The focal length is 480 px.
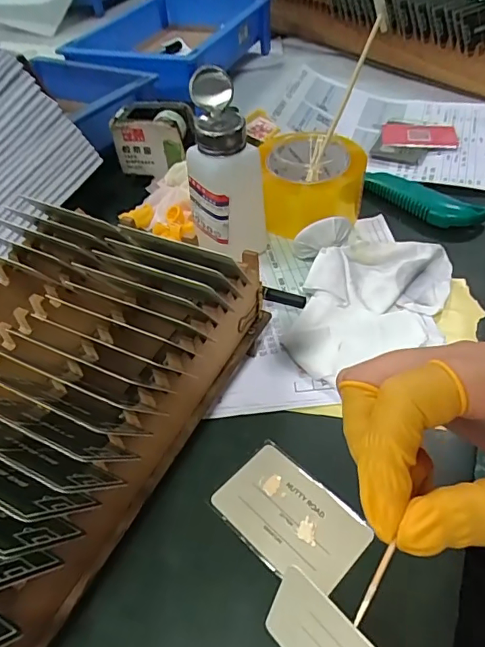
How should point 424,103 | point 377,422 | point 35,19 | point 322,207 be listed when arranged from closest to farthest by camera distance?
1. point 377,422
2. point 322,207
3. point 424,103
4. point 35,19

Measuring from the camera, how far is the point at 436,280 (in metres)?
0.41

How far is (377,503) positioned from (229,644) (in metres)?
0.14

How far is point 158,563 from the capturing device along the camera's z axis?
0.879 feet

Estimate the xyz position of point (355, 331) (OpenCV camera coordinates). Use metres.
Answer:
(0.087, 0.006, 0.367)

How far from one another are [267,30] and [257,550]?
2.544ft

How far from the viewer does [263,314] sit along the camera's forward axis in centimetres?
36.7

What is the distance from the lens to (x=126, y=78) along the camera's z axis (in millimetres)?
572

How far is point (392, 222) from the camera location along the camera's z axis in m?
0.47

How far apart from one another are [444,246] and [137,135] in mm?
325

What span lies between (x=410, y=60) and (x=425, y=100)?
0.252 feet

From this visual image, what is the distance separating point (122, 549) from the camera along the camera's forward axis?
0.892ft

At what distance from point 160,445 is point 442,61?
0.65m

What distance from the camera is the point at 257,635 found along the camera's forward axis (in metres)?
0.24

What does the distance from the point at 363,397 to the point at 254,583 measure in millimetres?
145

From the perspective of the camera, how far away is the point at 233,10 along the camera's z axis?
0.73 meters

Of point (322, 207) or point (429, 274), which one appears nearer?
point (429, 274)

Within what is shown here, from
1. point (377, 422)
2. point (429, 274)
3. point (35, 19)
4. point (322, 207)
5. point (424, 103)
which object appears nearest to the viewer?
point (377, 422)

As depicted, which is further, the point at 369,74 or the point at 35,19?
the point at 35,19

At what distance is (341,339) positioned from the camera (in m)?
0.36

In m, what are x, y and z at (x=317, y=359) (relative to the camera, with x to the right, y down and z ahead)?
(0.055, 0.027, 0.355)

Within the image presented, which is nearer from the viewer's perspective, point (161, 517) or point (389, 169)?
point (161, 517)

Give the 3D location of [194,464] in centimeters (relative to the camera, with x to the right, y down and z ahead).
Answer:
(-3.1, 9.2, 31.2)
